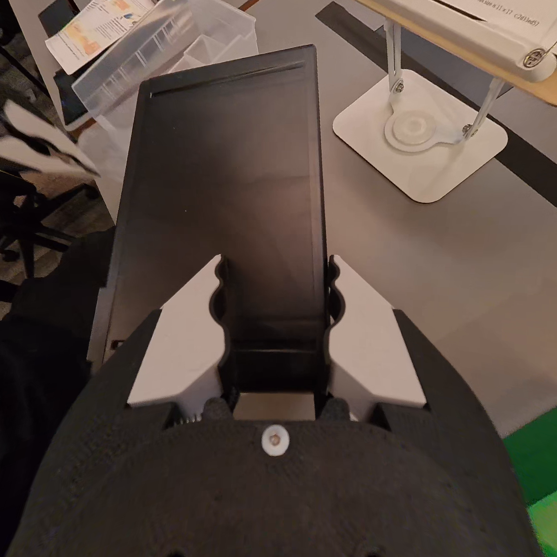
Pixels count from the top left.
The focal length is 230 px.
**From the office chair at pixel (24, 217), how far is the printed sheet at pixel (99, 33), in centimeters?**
113.8 centimeters

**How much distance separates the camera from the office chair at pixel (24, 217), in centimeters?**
119.6 centimeters

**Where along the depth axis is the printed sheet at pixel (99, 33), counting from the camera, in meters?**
0.534 meters

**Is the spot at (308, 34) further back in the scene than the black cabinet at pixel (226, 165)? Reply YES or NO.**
YES

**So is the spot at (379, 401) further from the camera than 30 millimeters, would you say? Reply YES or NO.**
YES

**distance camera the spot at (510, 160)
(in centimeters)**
33.9 centimeters

